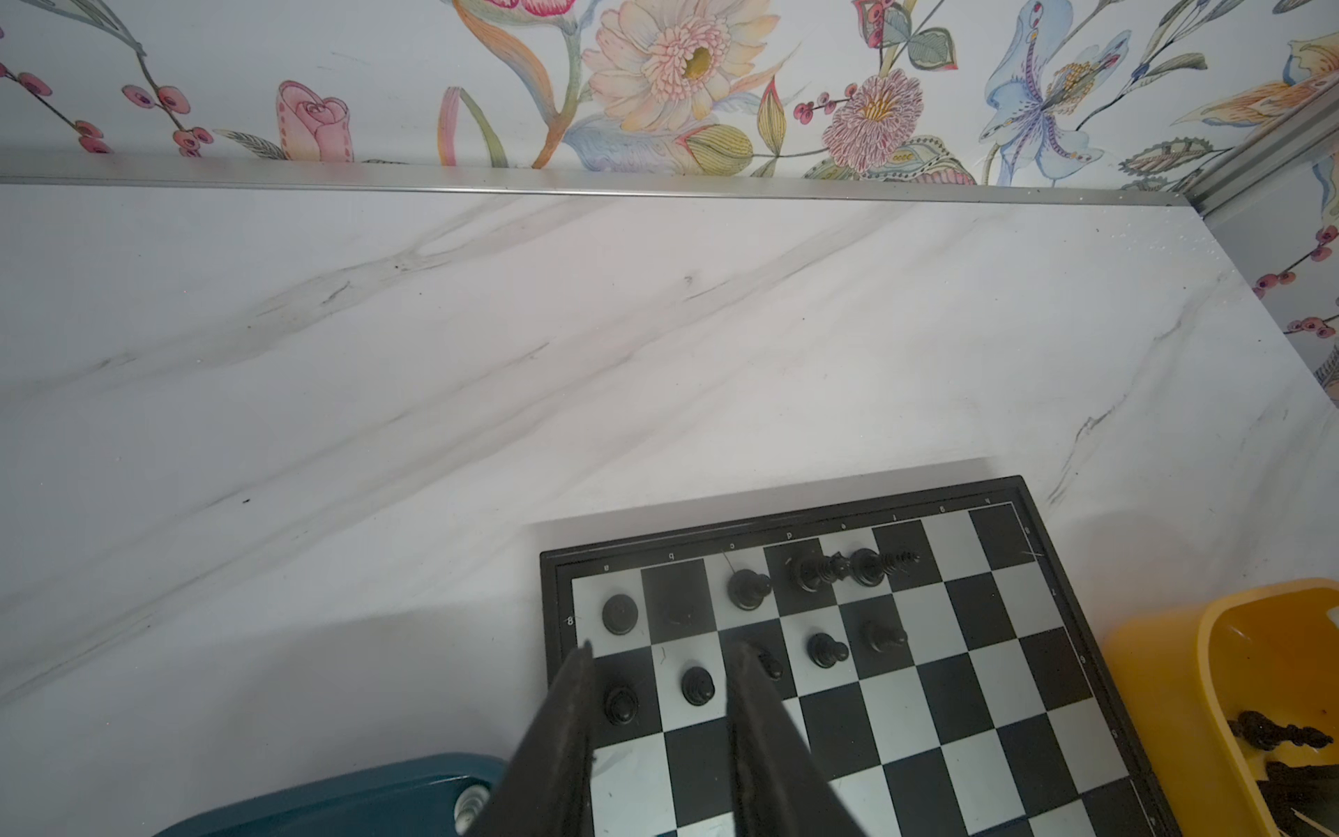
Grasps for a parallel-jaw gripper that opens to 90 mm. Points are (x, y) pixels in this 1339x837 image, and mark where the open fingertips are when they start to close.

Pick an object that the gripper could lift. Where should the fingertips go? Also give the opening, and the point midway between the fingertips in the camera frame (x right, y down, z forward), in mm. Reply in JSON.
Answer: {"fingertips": [[823, 612], [829, 691]], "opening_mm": 36, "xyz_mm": [86, 120, 248]}

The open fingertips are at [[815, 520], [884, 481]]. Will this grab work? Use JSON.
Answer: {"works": false, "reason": "misses"}

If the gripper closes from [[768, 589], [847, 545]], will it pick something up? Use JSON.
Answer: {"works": true}

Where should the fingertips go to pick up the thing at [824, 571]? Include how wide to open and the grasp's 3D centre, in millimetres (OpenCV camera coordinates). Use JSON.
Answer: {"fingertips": [[769, 589], [854, 568]], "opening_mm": 52, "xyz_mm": [82, 87, 256]}

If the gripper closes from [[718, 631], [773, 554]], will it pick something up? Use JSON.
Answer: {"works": true}

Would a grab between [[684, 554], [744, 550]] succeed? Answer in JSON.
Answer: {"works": false, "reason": "misses"}

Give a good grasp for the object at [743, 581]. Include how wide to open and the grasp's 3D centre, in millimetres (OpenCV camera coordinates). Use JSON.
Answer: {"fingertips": [[716, 596], [776, 586]], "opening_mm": 34, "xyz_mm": [45, 92, 250]}

